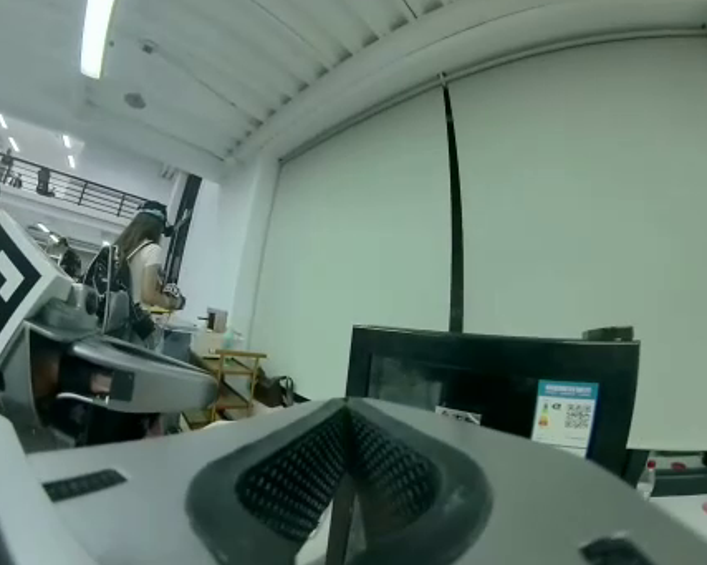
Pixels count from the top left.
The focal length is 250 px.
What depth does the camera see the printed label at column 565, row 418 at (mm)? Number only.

198

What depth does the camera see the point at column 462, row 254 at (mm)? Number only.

1110

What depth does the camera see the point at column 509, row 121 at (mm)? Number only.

1010

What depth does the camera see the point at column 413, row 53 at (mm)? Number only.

1198

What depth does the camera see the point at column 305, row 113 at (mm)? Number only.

1766

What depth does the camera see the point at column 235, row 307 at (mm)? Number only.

2010

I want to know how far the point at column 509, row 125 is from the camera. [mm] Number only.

1010

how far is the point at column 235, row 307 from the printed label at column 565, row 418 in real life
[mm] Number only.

2186

